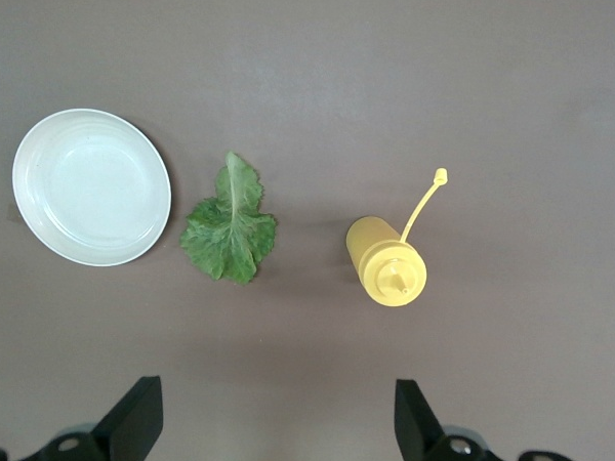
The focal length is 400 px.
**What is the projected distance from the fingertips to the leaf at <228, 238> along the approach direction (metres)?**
0.362 m

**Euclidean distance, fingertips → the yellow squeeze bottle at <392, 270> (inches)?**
9.0 in

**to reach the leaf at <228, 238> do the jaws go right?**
nope

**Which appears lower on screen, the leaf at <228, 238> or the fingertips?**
the fingertips

